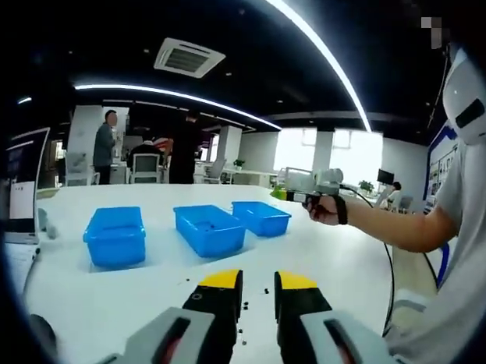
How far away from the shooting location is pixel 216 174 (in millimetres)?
2690

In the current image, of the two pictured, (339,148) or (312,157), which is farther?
(312,157)

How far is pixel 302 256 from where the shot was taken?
12.66 inches

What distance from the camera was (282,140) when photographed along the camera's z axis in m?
5.232

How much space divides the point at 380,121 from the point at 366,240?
430.9cm

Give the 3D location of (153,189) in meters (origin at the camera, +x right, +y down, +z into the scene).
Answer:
(-0.486, 0.032, 0.795)

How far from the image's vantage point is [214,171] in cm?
275.7

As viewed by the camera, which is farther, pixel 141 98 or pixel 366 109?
pixel 141 98

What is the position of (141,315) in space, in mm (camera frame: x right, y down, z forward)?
(-126, 153, 117)

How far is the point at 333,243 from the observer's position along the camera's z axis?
1.311 feet

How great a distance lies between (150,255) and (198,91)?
3.946m

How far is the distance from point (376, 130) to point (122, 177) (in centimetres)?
612.1

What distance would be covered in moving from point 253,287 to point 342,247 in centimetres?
30.6

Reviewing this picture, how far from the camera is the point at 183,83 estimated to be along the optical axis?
9.506ft

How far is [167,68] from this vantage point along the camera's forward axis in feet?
6.732

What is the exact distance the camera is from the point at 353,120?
3.507 meters

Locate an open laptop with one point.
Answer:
(23, 189)

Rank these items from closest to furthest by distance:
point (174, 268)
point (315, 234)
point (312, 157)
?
point (174, 268), point (315, 234), point (312, 157)
